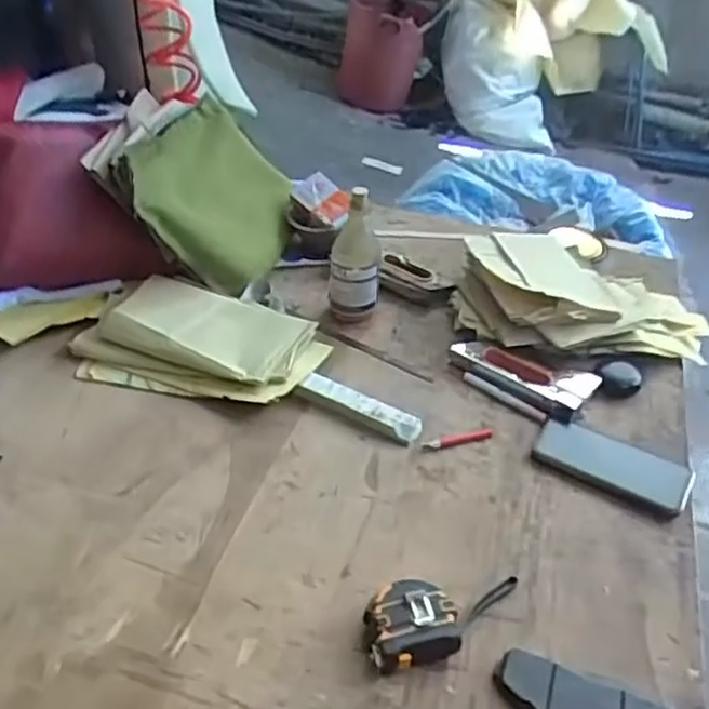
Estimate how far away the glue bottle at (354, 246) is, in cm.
98.4
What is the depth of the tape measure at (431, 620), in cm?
65.4
